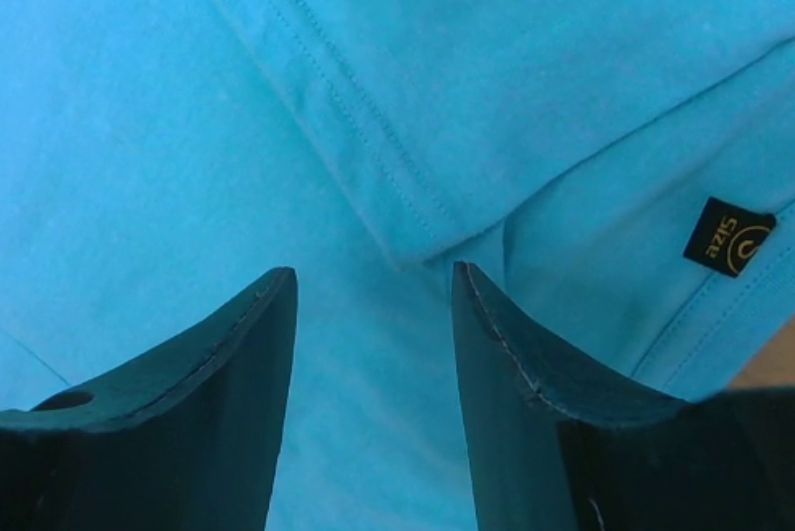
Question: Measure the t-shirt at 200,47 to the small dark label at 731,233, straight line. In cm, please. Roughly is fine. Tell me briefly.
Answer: Between the t-shirt at 200,47 and the small dark label at 731,233, the distance is 14 centimetres.

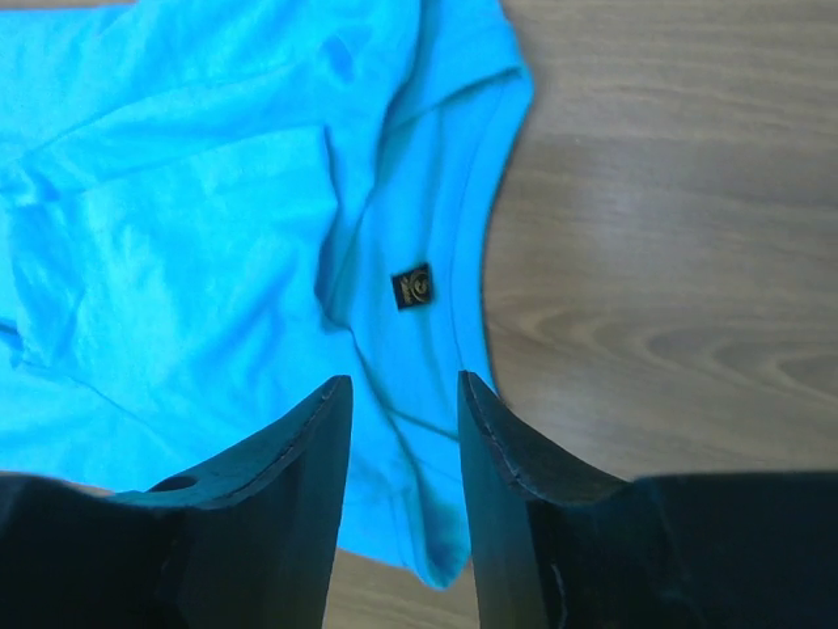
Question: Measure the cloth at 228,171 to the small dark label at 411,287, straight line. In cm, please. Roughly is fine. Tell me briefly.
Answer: Between the cloth at 228,171 and the small dark label at 411,287, the distance is 9 centimetres.

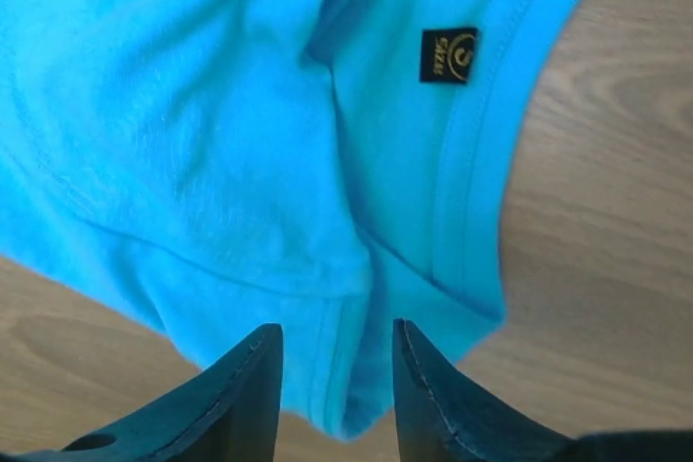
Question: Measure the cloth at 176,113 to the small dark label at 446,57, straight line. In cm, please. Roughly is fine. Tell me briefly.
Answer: Between the cloth at 176,113 and the small dark label at 446,57, the distance is 8 centimetres.

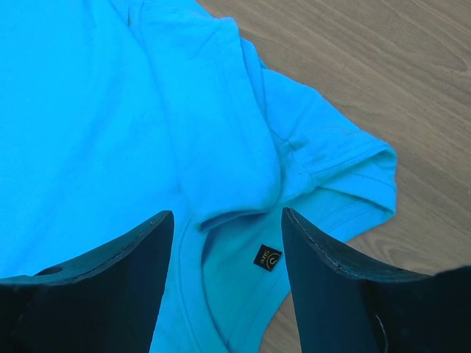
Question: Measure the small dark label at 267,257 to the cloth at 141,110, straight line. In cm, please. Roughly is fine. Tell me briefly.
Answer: Between the small dark label at 267,257 and the cloth at 141,110, the distance is 16 centimetres.

